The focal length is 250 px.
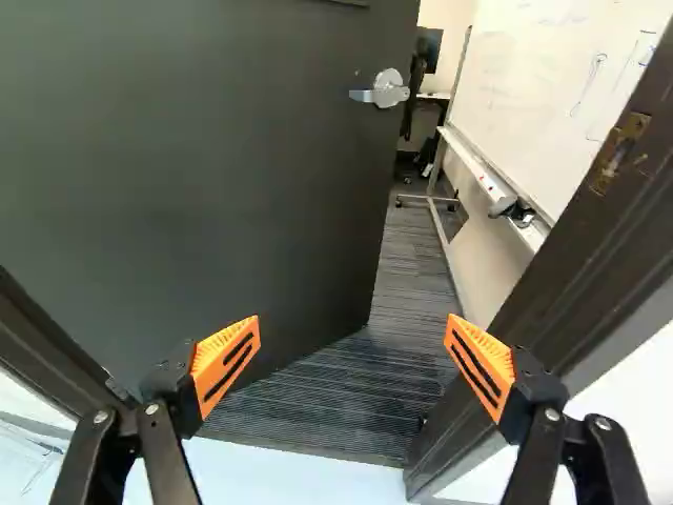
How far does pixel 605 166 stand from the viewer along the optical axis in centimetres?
23.0

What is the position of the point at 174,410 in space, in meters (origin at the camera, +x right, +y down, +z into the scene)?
(-0.073, 0.063, 0.106)

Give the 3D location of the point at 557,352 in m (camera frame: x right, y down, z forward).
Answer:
(0.232, 0.098, 0.270)

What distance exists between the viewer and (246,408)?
3.145ft

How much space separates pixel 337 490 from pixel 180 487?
97.8cm

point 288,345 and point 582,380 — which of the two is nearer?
point 582,380

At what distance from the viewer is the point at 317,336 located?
1090 millimetres

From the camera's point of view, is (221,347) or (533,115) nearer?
(221,347)

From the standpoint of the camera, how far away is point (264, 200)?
62.2 centimetres

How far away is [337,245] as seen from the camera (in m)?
0.842

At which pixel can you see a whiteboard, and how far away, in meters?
(573, 79), 0.689 meters

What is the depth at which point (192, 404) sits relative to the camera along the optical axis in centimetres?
11.5

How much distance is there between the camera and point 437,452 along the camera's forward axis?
570 millimetres

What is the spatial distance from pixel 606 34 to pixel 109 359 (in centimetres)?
151.2

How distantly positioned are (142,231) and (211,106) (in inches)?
11.51

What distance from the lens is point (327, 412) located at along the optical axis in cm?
96.0

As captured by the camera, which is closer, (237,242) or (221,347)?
(221,347)

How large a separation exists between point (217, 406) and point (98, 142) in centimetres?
93.3
